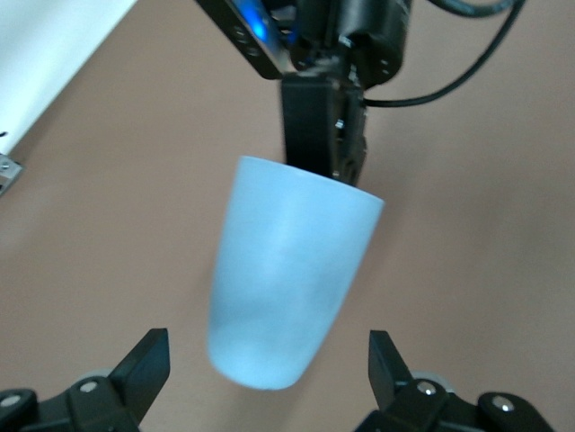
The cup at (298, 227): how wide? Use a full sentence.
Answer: For the cup at (298, 227), the width is 6.8 cm.
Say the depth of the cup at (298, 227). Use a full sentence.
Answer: The camera is separated from the cup at (298, 227) by 15.8 cm.
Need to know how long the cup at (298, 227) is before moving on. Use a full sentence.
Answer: A ruler laid along the cup at (298, 227) would read about 10.9 cm.
